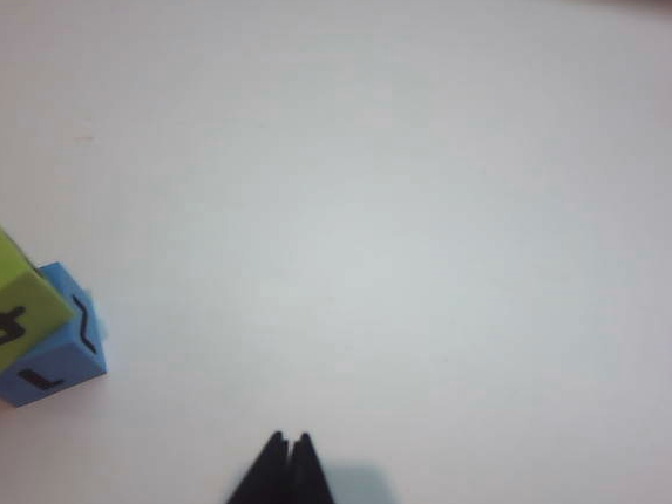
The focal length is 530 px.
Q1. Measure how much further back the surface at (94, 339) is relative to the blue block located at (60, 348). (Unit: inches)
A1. 1.6 inches

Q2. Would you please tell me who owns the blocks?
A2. Sorry, the photo can't tell me that.

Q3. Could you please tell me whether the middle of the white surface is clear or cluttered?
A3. It's clear.

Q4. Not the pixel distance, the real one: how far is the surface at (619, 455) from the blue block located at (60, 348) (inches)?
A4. 11.7 inches

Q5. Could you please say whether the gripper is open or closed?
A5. It looks closed, or nearly so.

